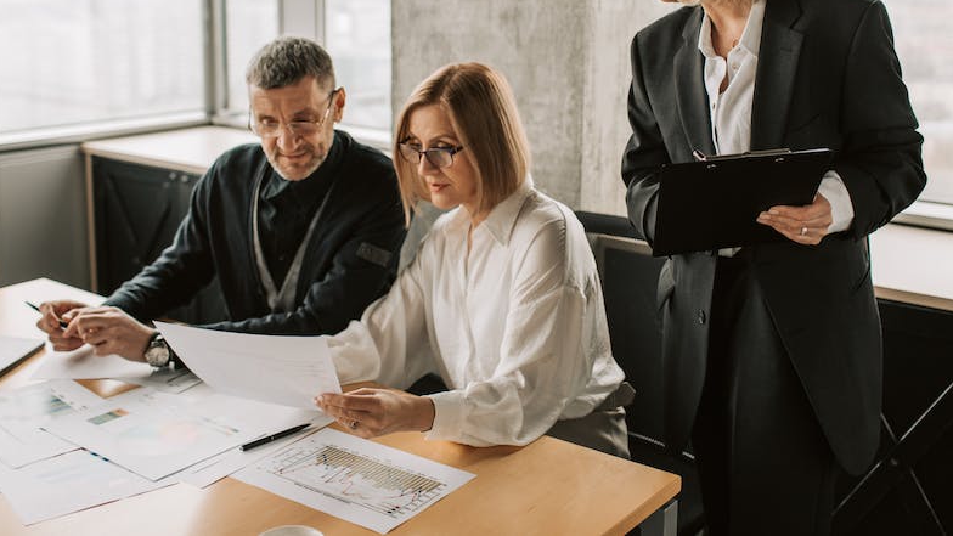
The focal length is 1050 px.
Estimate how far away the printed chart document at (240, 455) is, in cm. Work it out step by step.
Edges: (183, 483), (327, 419)
Actual span across the line of sight ≈ 22.7 cm
Span in the image = sqrt((327 - 183)^2 + (483 - 419)^2) = 158 px
Distance = focal length * actual span / span in the image = 1050 * 22.7 / 158 = 150.9 cm
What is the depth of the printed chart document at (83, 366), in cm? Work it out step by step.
Edges: (31, 370), (153, 370)
Actual span across the line of sight ≈ 22.0 cm
Span in the image = 153 - 31 = 122 px
Distance = focal length * actual span / span in the image = 1050 * 22.0 / 122 = 189.3 cm
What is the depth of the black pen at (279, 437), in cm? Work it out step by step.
Edges: (240, 449), (311, 424)
Actual span across the line of sight ≈ 11.3 cm
Span in the image = sqrt((311 - 240)^2 + (449 - 424)^2) = 75 px
Distance = focal length * actual span / span in the image = 1050 * 11.3 / 75 = 158.2 cm
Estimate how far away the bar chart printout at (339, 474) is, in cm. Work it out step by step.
Edges: (233, 477), (474, 474)
Actual span across the line of sight ≈ 33.7 cm
Span in the image = sqrt((474 - 233)^2 + (477 - 474)^2) = 241 px
Distance = focal length * actual span / span in the image = 1050 * 33.7 / 241 = 146.8 cm
